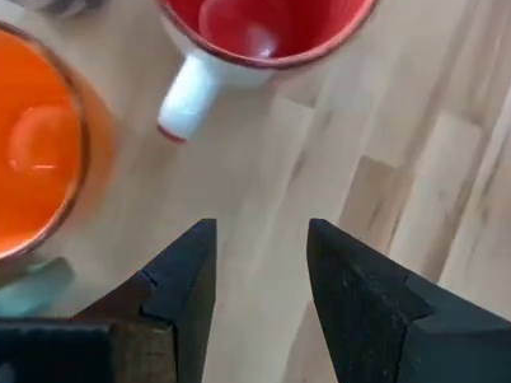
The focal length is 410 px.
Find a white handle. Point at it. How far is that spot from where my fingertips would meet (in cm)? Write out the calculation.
Where the fingertips would meet: at (268, 238), depth: about 11.0 cm
White handle: at (197, 82), depth: about 14.8 cm
Ahead = object depth - fingertip depth = 14.8 - 11.0 = 3.8 cm
Right of the fingertips: about -2.2 cm
Down from the fingertips: about -4.9 cm
Total distance = sqrt(ahead^2 + right^2 + down^2) = sqrt(3.8^2 + (-2.2)^2 + (-4.9)^2) = 6.6 cm
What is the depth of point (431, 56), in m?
0.300
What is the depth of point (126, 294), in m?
0.066
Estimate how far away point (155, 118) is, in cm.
28.9
